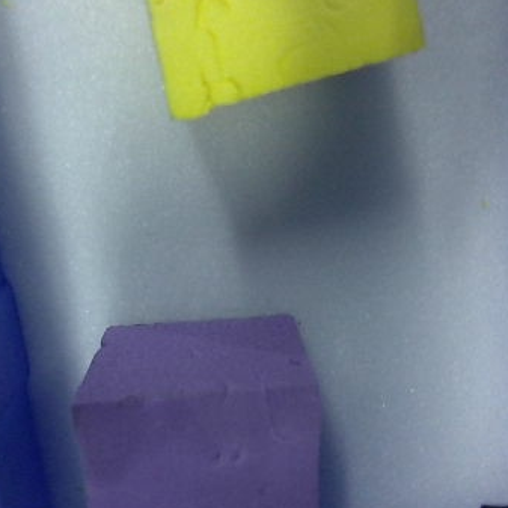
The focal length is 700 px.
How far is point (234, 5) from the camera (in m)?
0.15
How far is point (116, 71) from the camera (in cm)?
20.5
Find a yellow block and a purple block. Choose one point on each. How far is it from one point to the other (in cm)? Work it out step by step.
Yellow block: at (269, 2), depth ≈ 14.8 cm
Purple block: at (198, 413), depth ≈ 17.1 cm
Difference in the image plane ≈ 9.3 cm
Depth difference = 17.1 - 14.8 = 2.3 cm
Total distance = √(difference in the image plane² + depth difference²) = √(9.3² + 2.3²) = 9.6 cm
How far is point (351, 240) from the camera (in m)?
0.22
